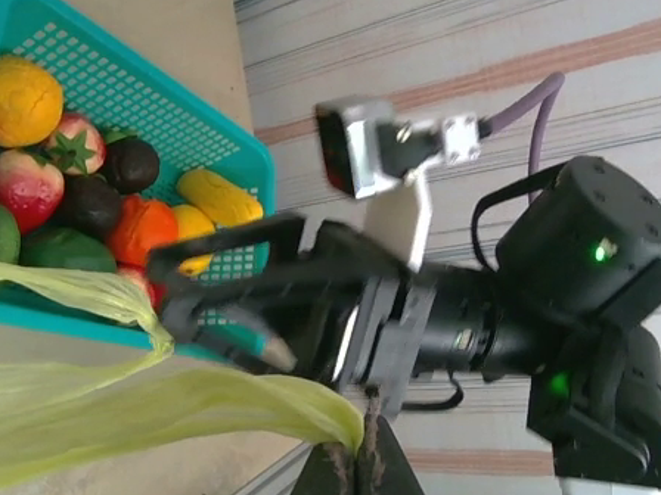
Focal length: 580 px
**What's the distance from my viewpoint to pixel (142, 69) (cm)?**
53.6 centimetres.

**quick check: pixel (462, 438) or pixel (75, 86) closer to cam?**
Pixel (75, 86).

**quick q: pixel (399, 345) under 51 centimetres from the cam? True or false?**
True.

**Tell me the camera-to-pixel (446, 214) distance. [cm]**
80.5 centimetres.

